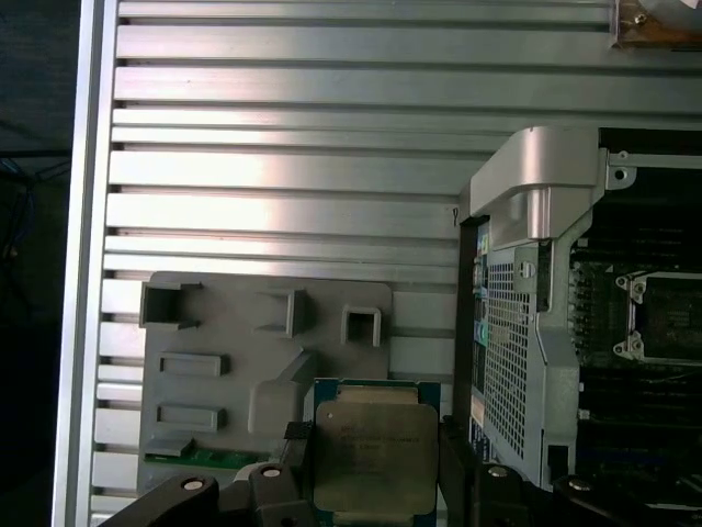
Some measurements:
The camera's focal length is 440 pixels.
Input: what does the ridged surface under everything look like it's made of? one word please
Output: metal
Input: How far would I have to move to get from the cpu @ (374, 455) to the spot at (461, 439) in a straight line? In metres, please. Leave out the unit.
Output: 0.031
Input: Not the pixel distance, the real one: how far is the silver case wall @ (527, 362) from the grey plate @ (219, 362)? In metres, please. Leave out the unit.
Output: 0.251
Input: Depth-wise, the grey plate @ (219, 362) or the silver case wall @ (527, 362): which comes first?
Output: silver case wall
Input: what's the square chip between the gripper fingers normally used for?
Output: running a computer's programs
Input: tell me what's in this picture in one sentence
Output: a gripper is holding a cpu over a grey fixture on a slatted silver table, with an open computer case on the right.
